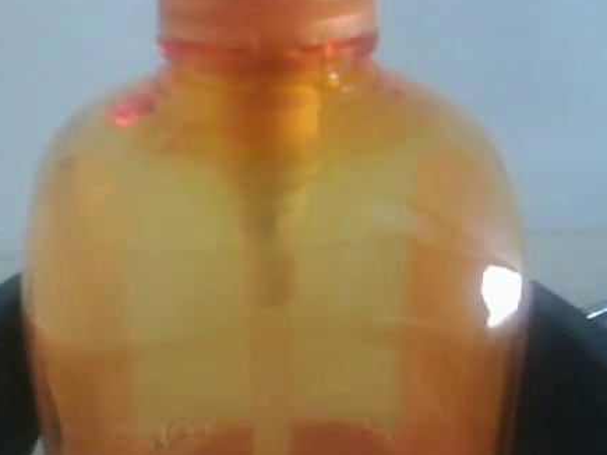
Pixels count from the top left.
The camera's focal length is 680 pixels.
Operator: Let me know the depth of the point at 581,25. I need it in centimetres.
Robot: I'd say 43 centimetres.
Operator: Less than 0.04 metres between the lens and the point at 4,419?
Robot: No.
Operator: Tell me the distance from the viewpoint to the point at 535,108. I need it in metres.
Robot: That's 0.45 metres.
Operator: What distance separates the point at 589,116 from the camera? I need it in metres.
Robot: Maybe 0.46 metres.
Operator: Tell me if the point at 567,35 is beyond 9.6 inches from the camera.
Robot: Yes.
